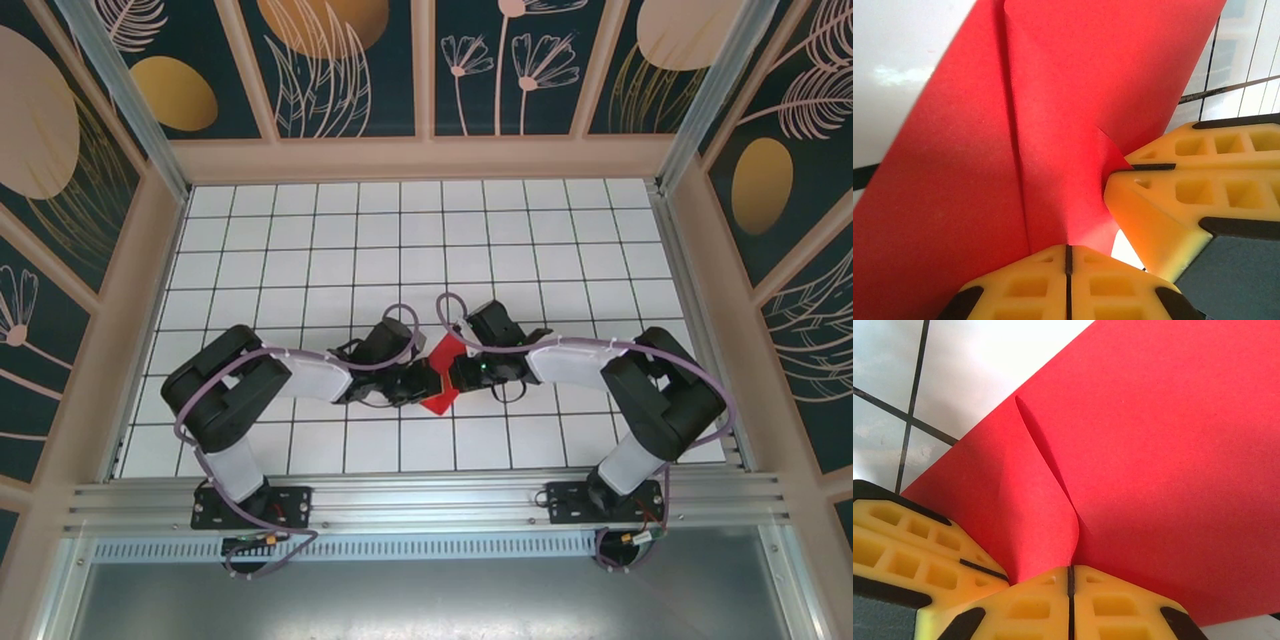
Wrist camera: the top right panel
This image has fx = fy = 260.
**Question:** How far off is point [1151, 273] from whoever took this picture, in cm? Answer in a sentence.
**Answer:** I'd estimate 8.5 centimeters.

**Question:** Tell me how far it is between point [1044, 115] and the paper located at [1053, 100]. I need it in cm. Tell me briefly.
**Answer:** Approximately 0.5 centimeters.

**Question:** Pick the nearer of point [1044, 115] and point [1219, 73]. Answer in a sentence.
**Answer:** That would be point [1044, 115].

**Question:** Tell me the distance between point [864, 260] and point [1247, 271]. I need it in cm. Tell me briefly.
**Answer:** Around 8.8 centimeters, point to point.

